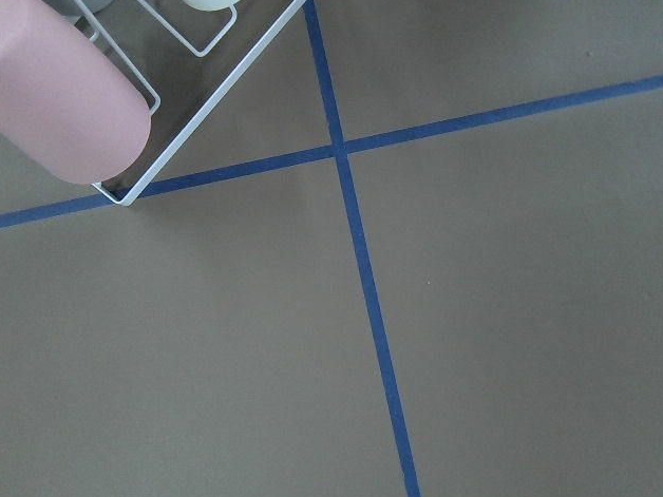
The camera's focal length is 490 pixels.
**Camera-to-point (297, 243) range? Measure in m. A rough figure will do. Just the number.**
0.38

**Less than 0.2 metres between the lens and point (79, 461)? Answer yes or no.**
No.

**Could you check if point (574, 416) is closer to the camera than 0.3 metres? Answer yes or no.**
No.

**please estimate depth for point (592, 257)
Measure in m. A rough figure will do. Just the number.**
0.38

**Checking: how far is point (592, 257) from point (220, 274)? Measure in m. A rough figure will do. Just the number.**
0.29

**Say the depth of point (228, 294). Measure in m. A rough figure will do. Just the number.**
0.38

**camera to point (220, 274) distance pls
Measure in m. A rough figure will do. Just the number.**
0.38

